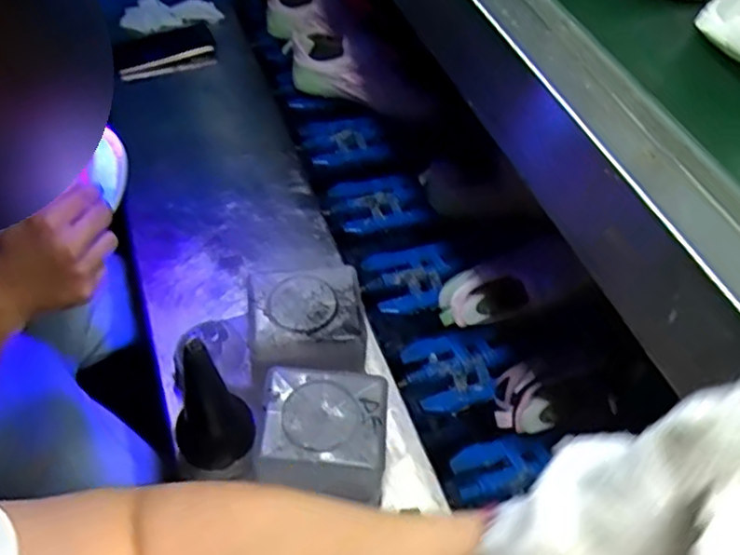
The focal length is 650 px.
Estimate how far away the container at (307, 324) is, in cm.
64.0
